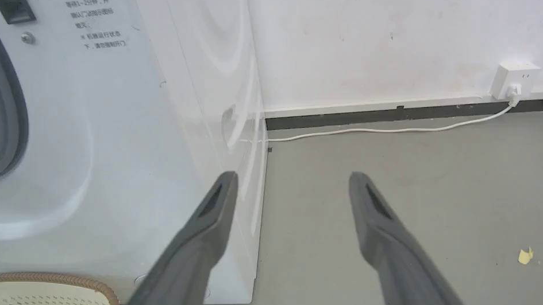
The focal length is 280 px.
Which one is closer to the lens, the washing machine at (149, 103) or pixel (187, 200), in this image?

the washing machine at (149, 103)

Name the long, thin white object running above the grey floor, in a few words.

A power cord

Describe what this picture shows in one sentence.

An open, empty gripper is in front of a white washing machine on a grey floor, with a white cord running to a wall socket on the right and a small yellow scrap on the floor.

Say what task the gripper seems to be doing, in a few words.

Unclear; the gripper is open and empty

